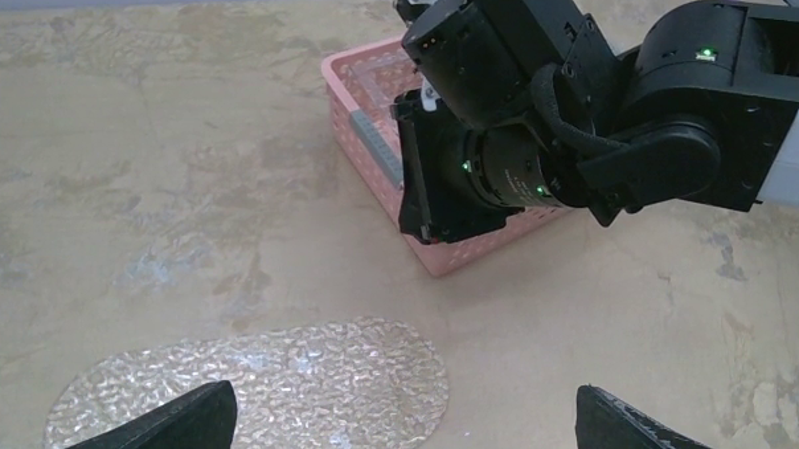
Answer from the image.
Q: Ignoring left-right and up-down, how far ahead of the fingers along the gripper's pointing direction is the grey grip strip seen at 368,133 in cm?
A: 33.1 cm
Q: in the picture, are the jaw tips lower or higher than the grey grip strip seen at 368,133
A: lower
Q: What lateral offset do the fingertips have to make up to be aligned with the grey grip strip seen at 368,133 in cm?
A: 4.5 cm left
